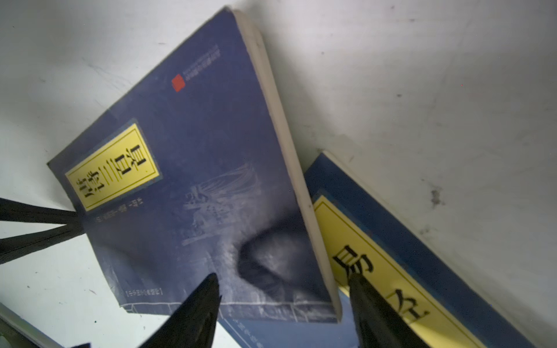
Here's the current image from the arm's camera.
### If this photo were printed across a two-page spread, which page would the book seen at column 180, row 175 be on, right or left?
left

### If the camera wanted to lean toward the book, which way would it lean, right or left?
left

